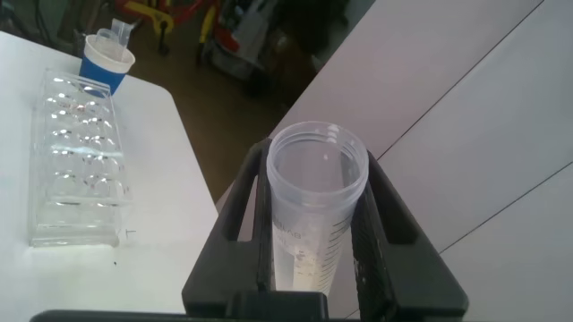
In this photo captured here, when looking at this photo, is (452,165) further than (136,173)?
Yes

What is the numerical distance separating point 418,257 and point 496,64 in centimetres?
113.6

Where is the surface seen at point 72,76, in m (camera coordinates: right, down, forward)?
(-0.305, -0.126, 0.413)

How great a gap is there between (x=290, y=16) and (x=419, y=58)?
2.766 meters

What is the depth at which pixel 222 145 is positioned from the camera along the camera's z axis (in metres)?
2.206

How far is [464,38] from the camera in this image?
3.134ft

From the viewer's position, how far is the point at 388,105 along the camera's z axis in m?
1.079

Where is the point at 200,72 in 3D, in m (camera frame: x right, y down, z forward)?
(-0.859, -0.943, 2.956)

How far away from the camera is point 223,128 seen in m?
2.402

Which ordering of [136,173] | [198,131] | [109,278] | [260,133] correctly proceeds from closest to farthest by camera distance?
1. [109,278]
2. [136,173]
3. [198,131]
4. [260,133]

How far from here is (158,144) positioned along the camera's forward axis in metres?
0.538

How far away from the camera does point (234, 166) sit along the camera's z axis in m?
2.089

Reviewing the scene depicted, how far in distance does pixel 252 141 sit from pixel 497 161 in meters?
1.906

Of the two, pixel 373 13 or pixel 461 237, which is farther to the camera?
pixel 373 13

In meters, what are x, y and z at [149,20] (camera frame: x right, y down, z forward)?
(-1.109, -1.184, 2.362)

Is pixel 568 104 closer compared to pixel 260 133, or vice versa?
pixel 568 104

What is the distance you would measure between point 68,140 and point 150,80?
2.174 meters

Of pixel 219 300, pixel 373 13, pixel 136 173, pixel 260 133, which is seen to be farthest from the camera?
pixel 260 133

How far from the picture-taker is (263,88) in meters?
3.402

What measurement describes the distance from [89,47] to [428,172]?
100.8cm

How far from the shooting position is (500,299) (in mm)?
700

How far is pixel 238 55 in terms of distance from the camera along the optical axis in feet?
10.604
